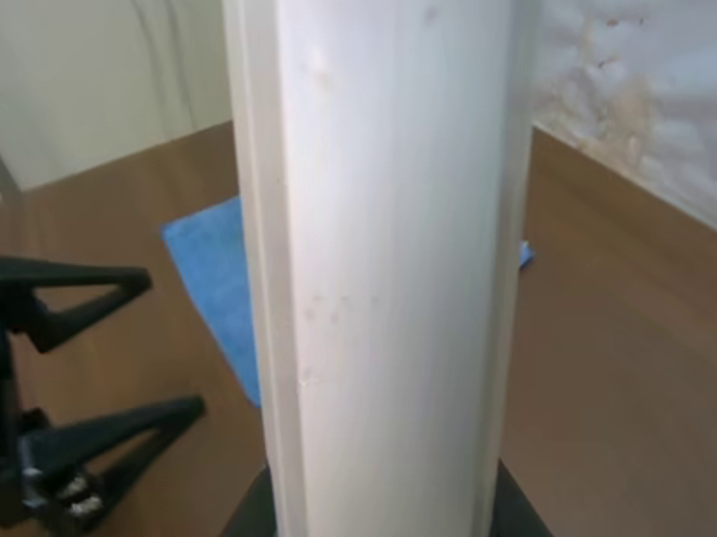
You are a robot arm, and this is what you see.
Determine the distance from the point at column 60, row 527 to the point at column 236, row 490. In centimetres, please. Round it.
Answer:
Approximately 16 centimetres
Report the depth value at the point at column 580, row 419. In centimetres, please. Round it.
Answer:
Approximately 43 centimetres
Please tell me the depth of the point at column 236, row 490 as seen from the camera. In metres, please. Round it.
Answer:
Approximately 0.42 metres
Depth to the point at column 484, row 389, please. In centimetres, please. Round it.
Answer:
Approximately 6 centimetres
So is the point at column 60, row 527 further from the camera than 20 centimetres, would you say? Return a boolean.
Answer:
True
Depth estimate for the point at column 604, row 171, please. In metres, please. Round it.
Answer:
Approximately 0.66 metres
